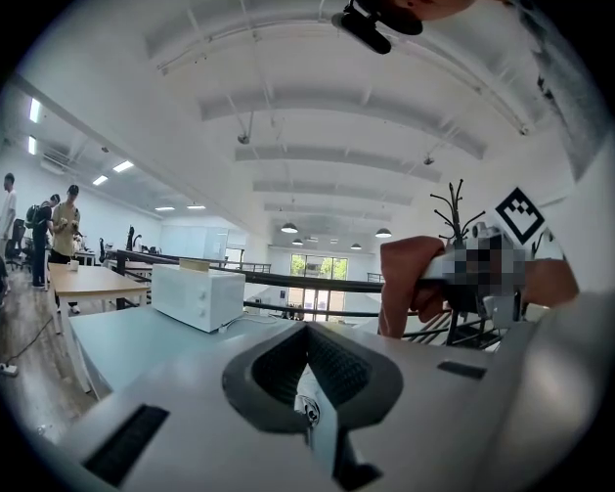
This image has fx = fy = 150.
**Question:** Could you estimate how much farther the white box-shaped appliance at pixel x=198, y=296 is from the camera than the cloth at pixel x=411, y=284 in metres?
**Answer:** 0.36

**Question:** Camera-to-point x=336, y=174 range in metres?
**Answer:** 3.76

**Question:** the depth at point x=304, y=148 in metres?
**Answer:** 3.10

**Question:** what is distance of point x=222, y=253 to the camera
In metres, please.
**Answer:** 4.80

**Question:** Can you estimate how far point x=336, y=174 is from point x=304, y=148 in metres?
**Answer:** 1.14

